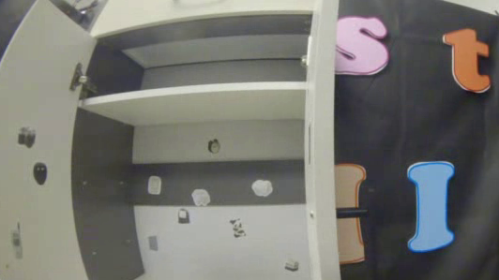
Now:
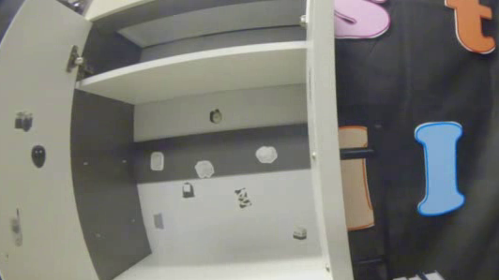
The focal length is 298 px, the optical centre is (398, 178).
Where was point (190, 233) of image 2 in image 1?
[184, 258]
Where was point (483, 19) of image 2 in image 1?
[480, 56]
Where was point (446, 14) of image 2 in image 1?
[443, 51]
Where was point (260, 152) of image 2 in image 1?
[256, 185]
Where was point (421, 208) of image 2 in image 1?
[411, 244]
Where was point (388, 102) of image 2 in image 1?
[384, 140]
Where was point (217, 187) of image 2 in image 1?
[212, 216]
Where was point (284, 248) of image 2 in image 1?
[276, 279]
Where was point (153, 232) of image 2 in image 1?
[147, 253]
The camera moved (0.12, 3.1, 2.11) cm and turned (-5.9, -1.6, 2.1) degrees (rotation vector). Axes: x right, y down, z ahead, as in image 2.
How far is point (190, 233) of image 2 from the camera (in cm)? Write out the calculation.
Same point in image 1: (184, 258)
Lens distortion: too large to triangulate
Depth by eye ≈ 59.6 cm
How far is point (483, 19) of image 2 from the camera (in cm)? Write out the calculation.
Same point in image 1: (480, 56)
Lens distortion: too large to triangulate
Depth by eye ≈ 88.7 cm
